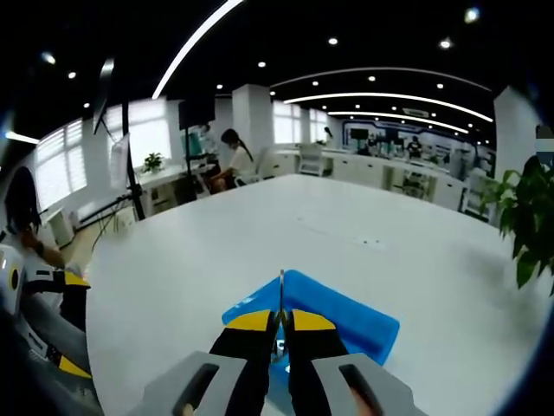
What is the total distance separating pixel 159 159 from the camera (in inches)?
99.72

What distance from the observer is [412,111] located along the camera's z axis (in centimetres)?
335.5

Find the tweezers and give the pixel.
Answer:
[280,294]

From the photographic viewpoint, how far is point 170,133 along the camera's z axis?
11.371 feet

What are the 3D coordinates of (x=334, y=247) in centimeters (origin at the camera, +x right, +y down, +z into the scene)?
(12.1, 5.6, 38.6)

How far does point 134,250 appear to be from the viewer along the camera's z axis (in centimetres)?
38.1

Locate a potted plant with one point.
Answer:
(529,216)

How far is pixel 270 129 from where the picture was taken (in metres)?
4.16

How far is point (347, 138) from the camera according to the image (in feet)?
17.71

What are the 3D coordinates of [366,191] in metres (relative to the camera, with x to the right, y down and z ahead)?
(0.405, -0.139, 0.774)

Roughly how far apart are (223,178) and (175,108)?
3.15m

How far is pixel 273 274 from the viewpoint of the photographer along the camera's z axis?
12.51 inches

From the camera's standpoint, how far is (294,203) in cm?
64.5

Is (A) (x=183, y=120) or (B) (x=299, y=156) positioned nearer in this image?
(A) (x=183, y=120)

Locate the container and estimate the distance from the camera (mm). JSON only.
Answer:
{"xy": [354, 326], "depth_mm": 186}

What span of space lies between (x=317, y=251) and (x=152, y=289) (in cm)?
33.9

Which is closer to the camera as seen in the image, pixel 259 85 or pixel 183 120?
pixel 183 120

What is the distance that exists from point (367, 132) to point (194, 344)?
5.68 m

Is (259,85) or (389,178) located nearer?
(389,178)

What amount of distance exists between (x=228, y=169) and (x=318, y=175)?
1.47 m
